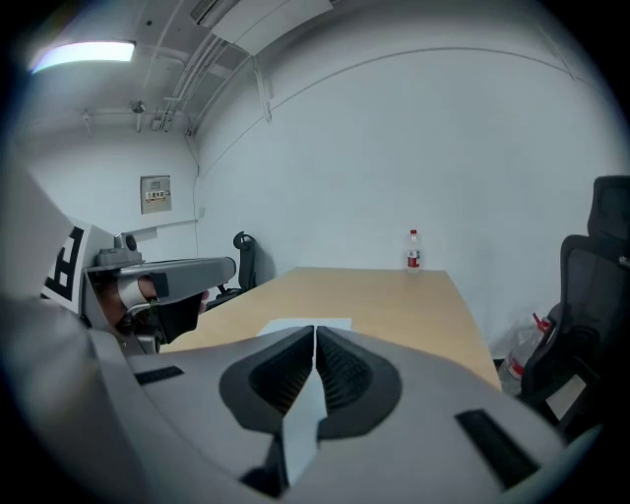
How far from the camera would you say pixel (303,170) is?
38.2 in.
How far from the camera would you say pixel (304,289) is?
29.4 in.
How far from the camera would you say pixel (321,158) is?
34.8 in.
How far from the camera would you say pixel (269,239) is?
51.0 in.
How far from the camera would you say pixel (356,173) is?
31.5 in.
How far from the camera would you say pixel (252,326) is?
19.0 in.
